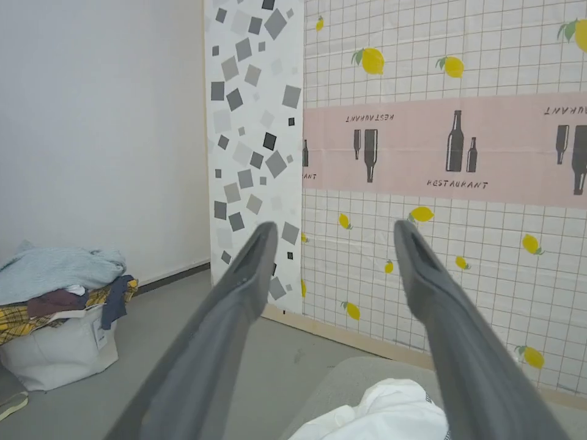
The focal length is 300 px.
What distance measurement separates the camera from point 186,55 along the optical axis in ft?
5.374

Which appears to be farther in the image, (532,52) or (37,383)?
(37,383)

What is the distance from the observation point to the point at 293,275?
4.181 ft

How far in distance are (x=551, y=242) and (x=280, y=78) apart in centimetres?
104.3

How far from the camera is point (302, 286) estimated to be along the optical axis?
126.2 cm

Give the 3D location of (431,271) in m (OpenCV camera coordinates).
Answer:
(0.040, 0.015, 0.085)

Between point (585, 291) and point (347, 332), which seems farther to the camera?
point (347, 332)

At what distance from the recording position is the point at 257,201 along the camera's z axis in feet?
4.282

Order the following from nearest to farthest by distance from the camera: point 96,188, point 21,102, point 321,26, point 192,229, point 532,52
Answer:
point 532,52, point 321,26, point 21,102, point 96,188, point 192,229

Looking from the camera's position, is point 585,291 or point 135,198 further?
point 135,198

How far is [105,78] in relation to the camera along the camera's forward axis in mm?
1367

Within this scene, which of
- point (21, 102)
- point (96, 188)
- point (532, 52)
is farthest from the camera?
point (96, 188)

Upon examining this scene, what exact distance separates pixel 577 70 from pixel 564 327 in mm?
705

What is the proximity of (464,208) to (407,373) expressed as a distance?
0.560 metres

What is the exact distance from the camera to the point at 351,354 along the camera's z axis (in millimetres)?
1136

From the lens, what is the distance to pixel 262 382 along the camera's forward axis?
1040 mm

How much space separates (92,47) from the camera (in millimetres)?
1302

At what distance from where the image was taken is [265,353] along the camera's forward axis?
3.910 feet

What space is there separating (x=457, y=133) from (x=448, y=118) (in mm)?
54

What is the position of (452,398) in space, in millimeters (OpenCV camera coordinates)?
(35, 40, 63)

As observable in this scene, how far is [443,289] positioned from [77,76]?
5.404ft

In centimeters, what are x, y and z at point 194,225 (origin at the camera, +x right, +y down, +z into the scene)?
(-59.5, 2.9, 187.4)

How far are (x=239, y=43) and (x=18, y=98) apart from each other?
846 millimetres
